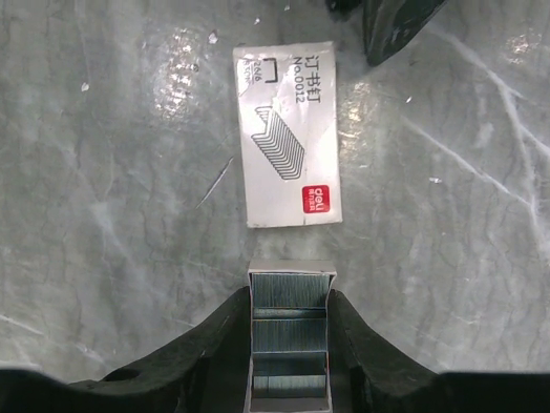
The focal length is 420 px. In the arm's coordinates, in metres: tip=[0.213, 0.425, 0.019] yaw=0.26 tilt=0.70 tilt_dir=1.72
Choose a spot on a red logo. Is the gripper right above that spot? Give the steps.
Red logo: at (315, 194)
Spot straight below the gripper: (288, 301)
Offset right in the image: about 0.007 m
Offset up in the image: about 0.039 m
Image right, in the arm's axes = (cos(yaw), sin(yaw)) = (cos(0.26), sin(0.26)) = (0.966, 0.257)
Image up, in the arm's axes = (-sin(yaw), cos(yaw)) = (-0.257, 0.966)
Move = offset right * image right + offset up * image up = 0.007 * (0.966, 0.257) + 0.039 * (-0.257, 0.966) = (-0.003, 0.039) m
New position = tip + move = (0.213, 0.425) + (-0.003, 0.039) = (0.210, 0.464) m
Length of the move = sqrt((-0.003)^2 + 0.039^2) = 0.039 m
Lined up (within 0.02 m)? 0.039 >= 0.02, so no
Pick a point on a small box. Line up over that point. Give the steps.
Small box: at (286, 83)
Spot straight below the gripper: (288, 301)
Offset right in the image: about -0.001 m
Offset up in the image: about 0.072 m
Image right, in the arm's axes = (cos(yaw), sin(yaw)) = (cos(0.26), sin(0.26)) = (0.966, 0.257)
Image up, in the arm's axes = (-sin(yaw), cos(yaw)) = (-0.257, 0.966)
Move = offset right * image right + offset up * image up = -0.001 * (0.966, 0.257) + 0.072 * (-0.257, 0.966) = (-0.019, 0.069) m
New position = tip + move = (0.213, 0.425) + (-0.019, 0.069) = (0.194, 0.494) m
Length of the move = sqrt((-0.019)^2 + 0.069^2) = 0.072 m
Lined up already (within 0.02 m)? 0.072 >= 0.02, so no
